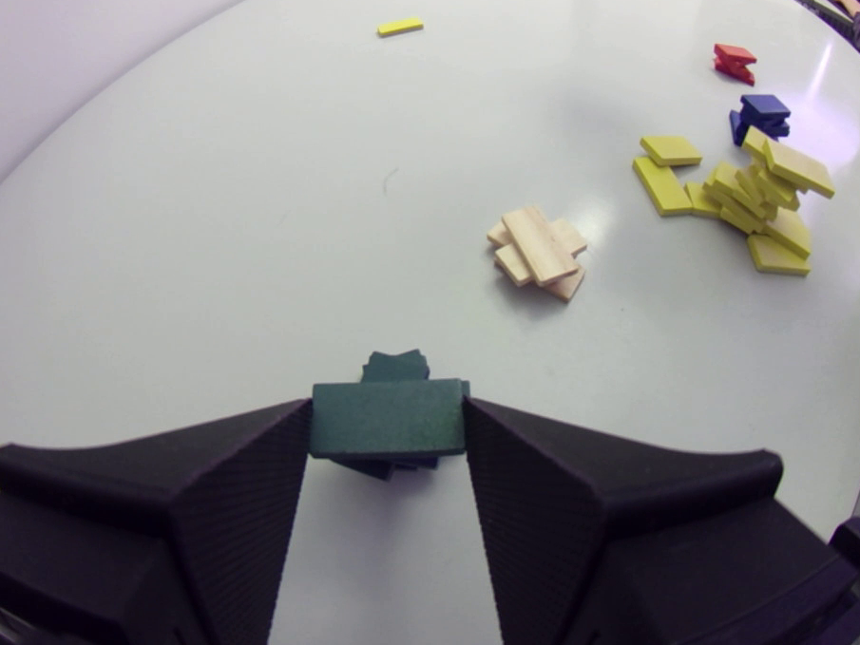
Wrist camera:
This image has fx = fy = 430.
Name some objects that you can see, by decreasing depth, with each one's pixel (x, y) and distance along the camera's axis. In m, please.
- yellow wooden block: [663, 150], 0.204 m
- yellow wooden block: [661, 184], 0.196 m
- yellow wooden block: [703, 205], 0.183 m
- yellow wooden block: [507, 257], 0.182 m
- yellow wooden block: [566, 236], 0.181 m
- yellow wooden block: [533, 237], 0.180 m
- yellow wooden block: [732, 213], 0.173 m

